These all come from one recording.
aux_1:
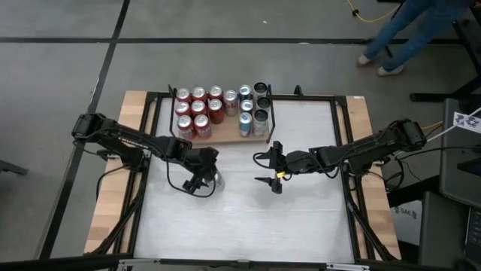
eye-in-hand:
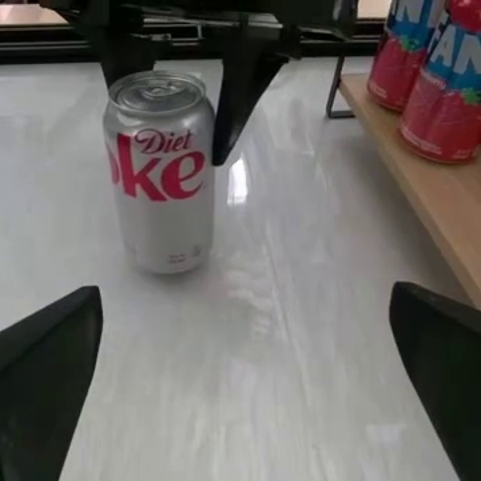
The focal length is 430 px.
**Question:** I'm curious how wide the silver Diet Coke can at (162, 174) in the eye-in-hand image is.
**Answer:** 2.4 in

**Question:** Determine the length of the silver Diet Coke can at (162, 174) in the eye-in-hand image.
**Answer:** 5.0 in

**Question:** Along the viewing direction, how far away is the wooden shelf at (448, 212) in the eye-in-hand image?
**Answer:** 11.6 in

